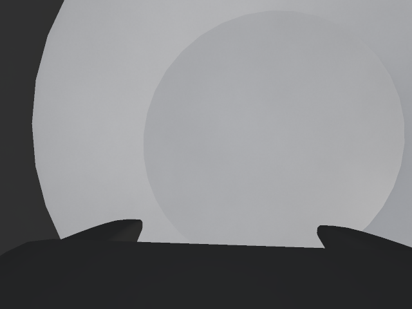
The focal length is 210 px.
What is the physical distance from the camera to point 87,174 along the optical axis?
0.374 feet

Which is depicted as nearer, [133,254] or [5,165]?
[133,254]

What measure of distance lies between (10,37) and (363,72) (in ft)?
0.627

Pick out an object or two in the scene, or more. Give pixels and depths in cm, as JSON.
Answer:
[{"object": "plate", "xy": [227, 119], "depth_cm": 11.6}]

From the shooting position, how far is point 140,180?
0.121 metres

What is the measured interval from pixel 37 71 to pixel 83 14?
0.046 meters

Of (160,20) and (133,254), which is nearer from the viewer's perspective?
(133,254)

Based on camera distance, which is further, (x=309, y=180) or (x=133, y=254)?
(x=309, y=180)

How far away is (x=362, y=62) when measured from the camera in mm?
110

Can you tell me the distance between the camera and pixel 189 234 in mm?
126

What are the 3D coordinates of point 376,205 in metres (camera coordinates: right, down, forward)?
(0.097, 0.029, 0.121)

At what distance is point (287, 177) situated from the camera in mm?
120

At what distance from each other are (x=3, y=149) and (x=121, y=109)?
79mm

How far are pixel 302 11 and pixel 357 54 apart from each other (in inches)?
1.42

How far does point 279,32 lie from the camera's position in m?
0.109

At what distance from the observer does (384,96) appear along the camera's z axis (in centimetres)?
11.2

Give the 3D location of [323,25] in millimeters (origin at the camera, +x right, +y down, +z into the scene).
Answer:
(60, -66, 108)

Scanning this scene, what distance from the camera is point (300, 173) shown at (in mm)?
119
